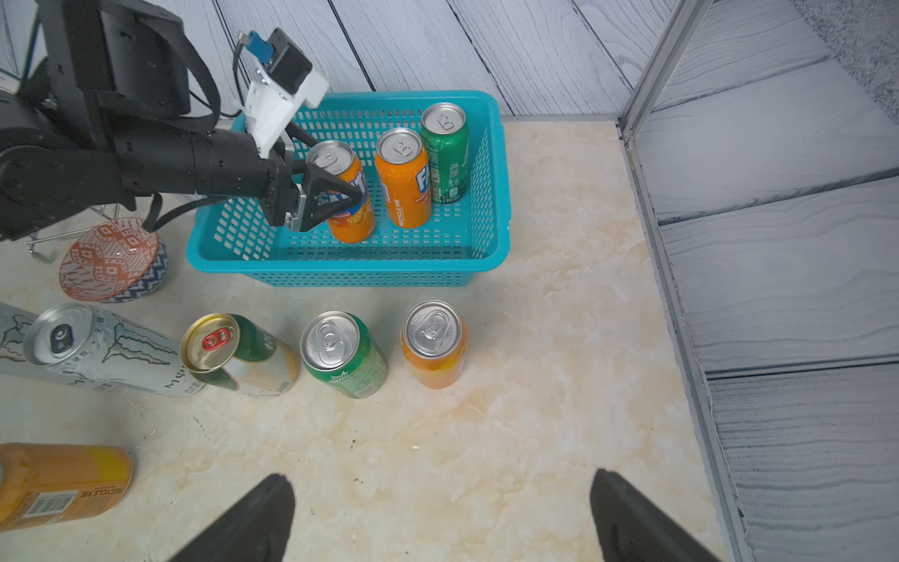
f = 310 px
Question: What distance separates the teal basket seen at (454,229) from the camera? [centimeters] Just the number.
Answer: 45.7

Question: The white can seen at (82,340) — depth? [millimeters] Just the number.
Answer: 256

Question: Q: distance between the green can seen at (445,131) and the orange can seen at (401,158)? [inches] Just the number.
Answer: 2.6

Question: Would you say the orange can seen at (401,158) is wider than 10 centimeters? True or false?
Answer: false

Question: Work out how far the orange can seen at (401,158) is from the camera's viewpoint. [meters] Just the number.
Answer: 0.357

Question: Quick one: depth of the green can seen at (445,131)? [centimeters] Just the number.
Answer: 37.5

